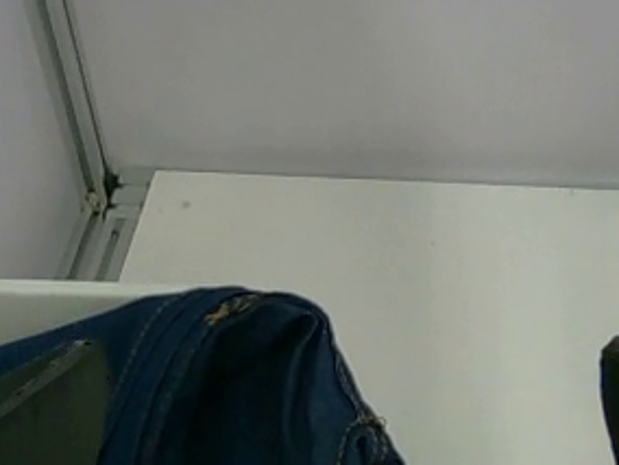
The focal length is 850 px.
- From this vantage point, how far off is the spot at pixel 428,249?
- ~752mm
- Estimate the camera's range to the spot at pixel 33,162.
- ~739mm
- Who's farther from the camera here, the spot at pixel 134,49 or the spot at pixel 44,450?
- the spot at pixel 134,49
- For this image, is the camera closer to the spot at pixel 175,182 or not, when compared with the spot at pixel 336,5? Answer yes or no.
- no
